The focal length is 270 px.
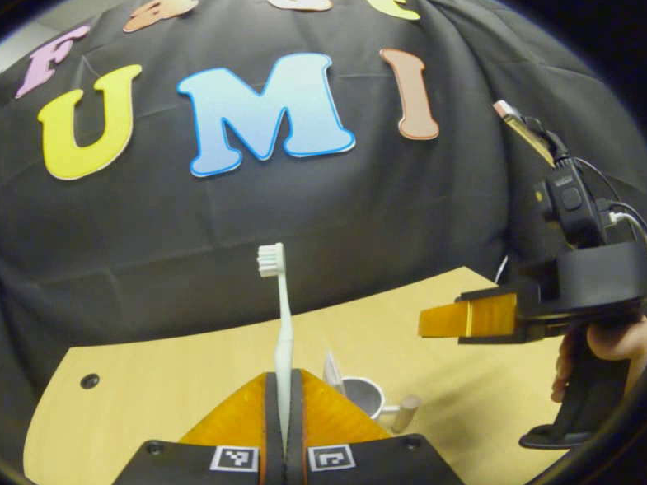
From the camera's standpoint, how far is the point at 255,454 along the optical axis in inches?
2.14

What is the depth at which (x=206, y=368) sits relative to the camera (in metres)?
0.452

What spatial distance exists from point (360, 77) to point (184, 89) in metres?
0.479

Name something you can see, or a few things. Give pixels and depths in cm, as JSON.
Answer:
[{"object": "brush", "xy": [286, 352], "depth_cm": 12.8}, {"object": "cup", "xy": [365, 393], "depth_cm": 29.2}]

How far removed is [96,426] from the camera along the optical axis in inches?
9.13

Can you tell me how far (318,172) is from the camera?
651 millimetres

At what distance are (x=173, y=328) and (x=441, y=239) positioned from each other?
2.906ft

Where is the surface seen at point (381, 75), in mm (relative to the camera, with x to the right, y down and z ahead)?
(198, -569, 631)

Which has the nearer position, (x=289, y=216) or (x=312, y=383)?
(x=312, y=383)

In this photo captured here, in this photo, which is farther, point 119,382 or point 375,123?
point 375,123

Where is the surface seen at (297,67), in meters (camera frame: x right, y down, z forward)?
(-0.042, -0.539, 0.561)

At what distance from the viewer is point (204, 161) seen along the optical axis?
0.561 metres

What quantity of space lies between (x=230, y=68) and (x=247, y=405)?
75.5 cm

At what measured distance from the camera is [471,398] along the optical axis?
32.9 centimetres

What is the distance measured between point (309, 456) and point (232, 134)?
26.39 inches

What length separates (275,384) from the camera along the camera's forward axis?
0.108 m

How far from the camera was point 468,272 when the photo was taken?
74.7cm

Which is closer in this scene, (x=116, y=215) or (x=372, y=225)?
(x=116, y=215)
